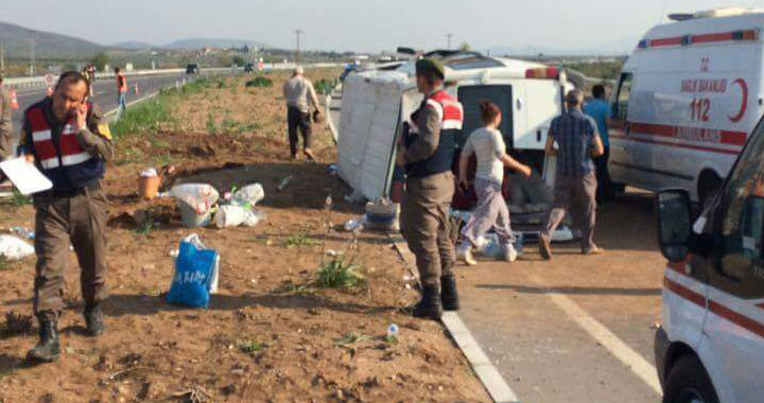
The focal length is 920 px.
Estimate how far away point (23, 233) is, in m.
10.406
